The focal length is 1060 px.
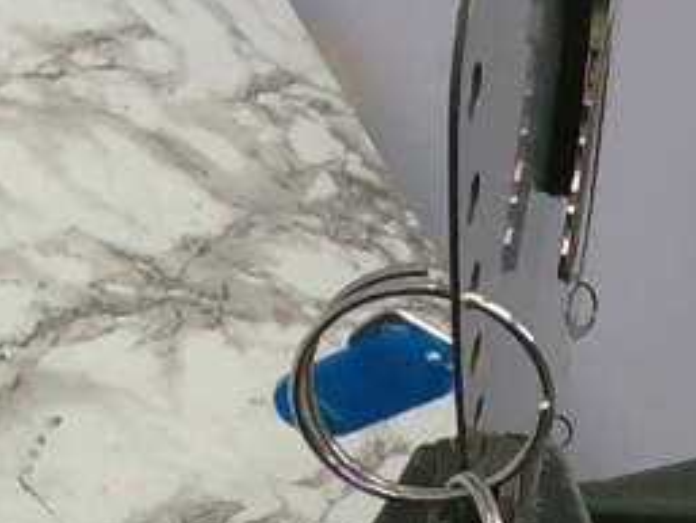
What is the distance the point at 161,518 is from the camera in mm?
502

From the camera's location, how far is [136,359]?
55.0 centimetres

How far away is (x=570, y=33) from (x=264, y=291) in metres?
0.531

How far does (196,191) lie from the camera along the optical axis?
0.659 m

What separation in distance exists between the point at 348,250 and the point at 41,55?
0.219m

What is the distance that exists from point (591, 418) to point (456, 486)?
2.236ft

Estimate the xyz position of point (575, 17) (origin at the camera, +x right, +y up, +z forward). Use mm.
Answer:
(27, 29, 124)

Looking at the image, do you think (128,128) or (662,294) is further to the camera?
(662,294)

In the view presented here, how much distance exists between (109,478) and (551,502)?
1.338 ft

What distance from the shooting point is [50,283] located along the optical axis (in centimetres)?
54.3

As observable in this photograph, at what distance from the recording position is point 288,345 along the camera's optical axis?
631 millimetres

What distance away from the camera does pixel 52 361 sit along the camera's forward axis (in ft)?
1.693

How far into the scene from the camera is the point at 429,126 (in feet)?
2.757

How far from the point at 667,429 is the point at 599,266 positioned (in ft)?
0.422

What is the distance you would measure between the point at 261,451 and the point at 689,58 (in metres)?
0.393

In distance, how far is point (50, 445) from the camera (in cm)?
48.8

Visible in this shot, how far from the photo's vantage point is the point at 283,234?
69.4 centimetres

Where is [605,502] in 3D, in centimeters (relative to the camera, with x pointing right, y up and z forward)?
(5.8, -5.5, 23.5)

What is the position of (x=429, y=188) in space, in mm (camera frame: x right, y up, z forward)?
(65, 56, 836)

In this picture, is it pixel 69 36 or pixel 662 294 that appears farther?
pixel 662 294
